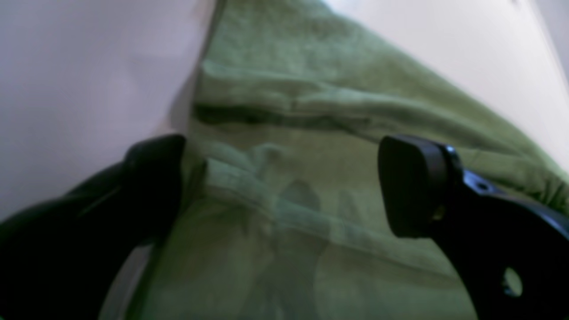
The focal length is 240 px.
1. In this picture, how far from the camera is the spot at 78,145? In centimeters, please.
8.9 cm.
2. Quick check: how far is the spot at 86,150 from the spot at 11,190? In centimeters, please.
2.4 cm.
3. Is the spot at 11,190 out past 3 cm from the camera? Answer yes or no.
Yes.
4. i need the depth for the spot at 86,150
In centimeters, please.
9.0 cm.
